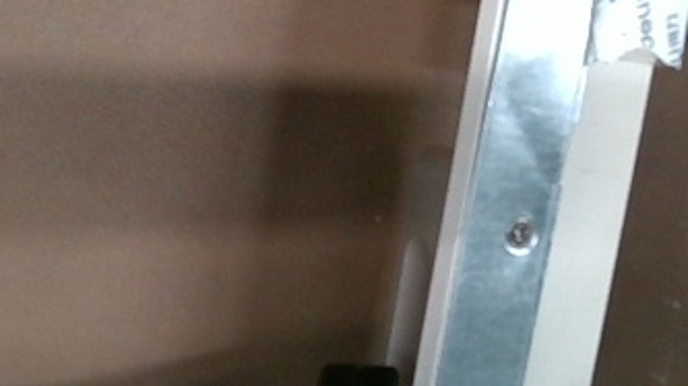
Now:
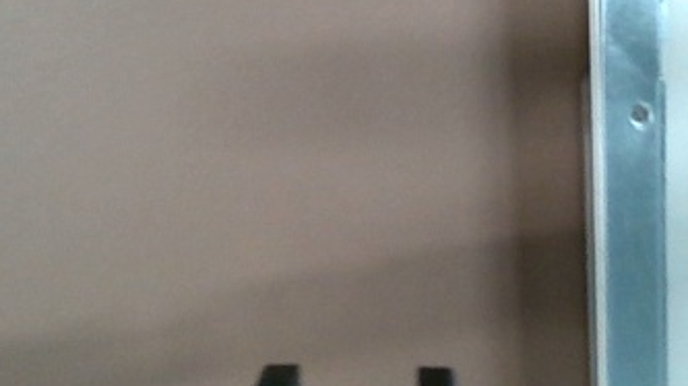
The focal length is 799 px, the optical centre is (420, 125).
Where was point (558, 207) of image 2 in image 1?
[313, 352]
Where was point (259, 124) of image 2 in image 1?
out of view
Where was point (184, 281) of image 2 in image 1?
out of view
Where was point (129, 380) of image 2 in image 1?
out of view
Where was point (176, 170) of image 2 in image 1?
out of view
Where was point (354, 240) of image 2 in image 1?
out of view
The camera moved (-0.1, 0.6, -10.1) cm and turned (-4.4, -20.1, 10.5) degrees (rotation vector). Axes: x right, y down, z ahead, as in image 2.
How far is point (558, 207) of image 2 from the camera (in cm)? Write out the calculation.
In image 1: (313, 352)
Lens distortion: small
With the camera's turn undone = (313, 352) rotated by (4.4, 20.1, -10.5) degrees = (633, 281)
Disparity in x = 633 − 558 = 75 px
Pixels from centre = 633 − 420 = 213 px
Depth = (focal length × move right − pixels from centre × move ahead) ÷ disparity = (799 × (-0.1) − 213 × (-10.1)) ÷ 75 = (-79.9 − (-2151.3)) ÷ 75 = 2071.4 ÷ 75 = 27.6 cm
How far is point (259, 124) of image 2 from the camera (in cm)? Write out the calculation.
In image 1: out of view, so can't triangulate
Estimated depth ≈ 25.2 cm
